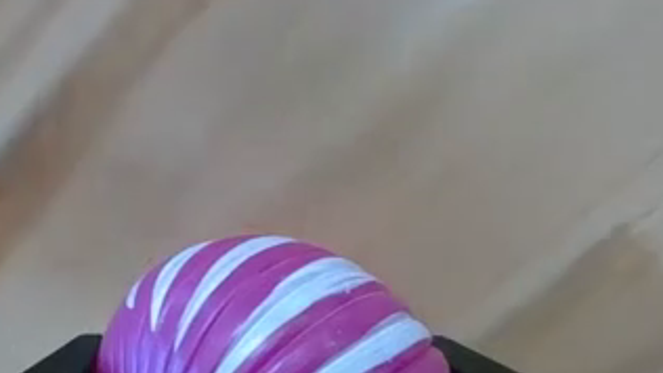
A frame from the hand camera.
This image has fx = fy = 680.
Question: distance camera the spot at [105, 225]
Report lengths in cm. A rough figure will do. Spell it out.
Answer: Thirteen centimetres.

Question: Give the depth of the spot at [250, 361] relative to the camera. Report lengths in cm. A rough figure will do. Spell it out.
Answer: Seven centimetres.

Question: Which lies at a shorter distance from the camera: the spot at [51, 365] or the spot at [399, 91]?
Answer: The spot at [51, 365].

